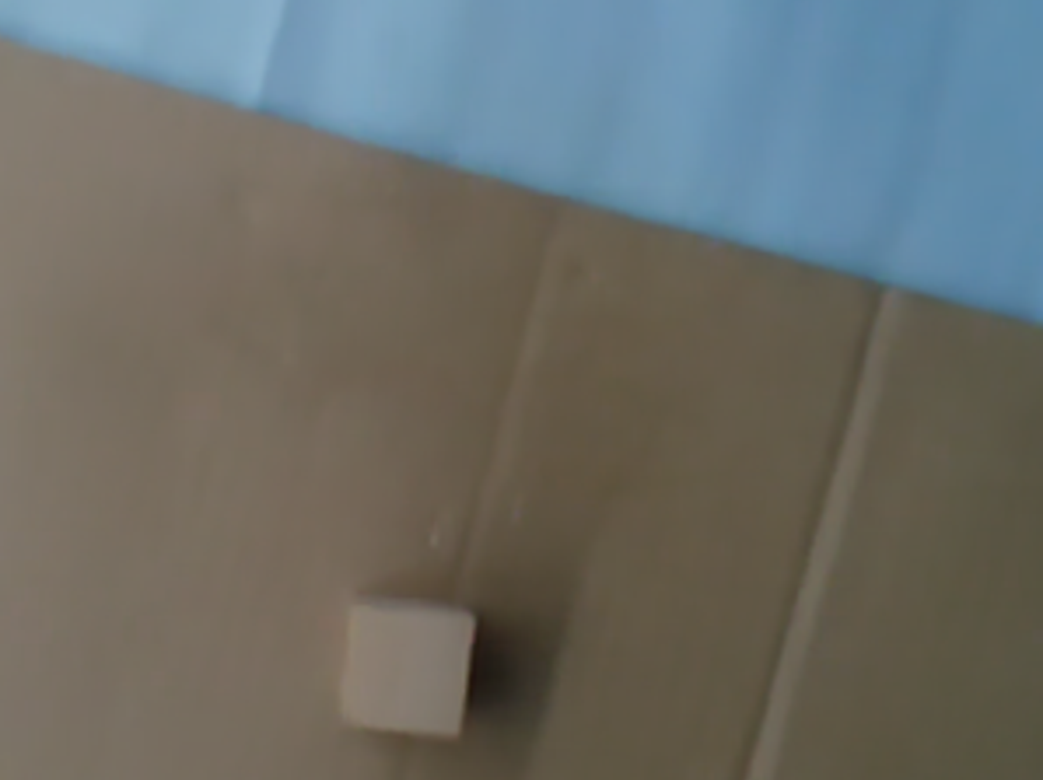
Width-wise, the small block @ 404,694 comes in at 3 cm.
